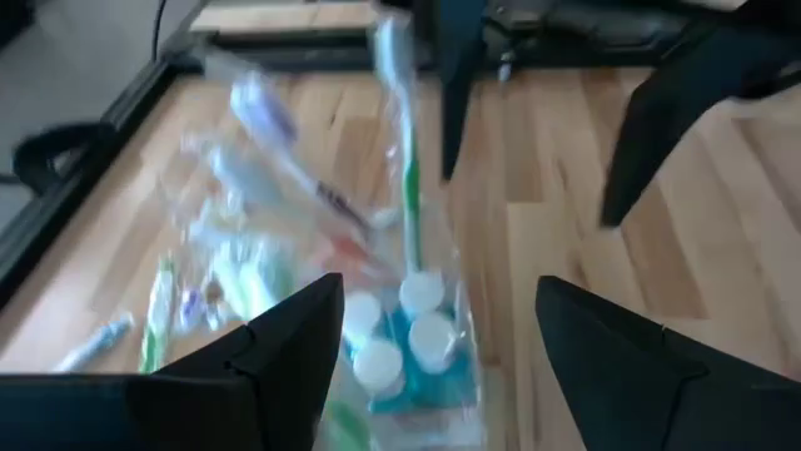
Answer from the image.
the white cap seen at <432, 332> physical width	2.2 centimetres
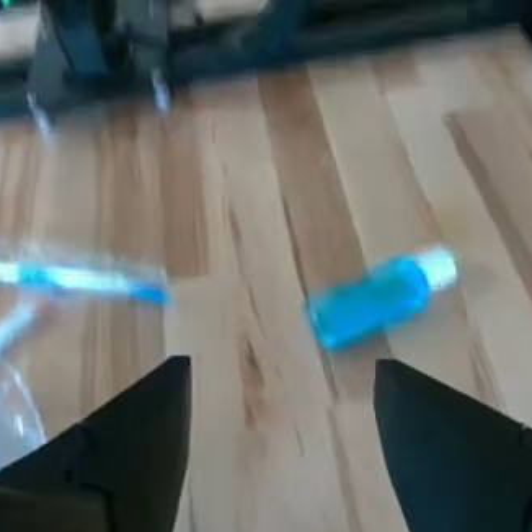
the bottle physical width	3.3 centimetres
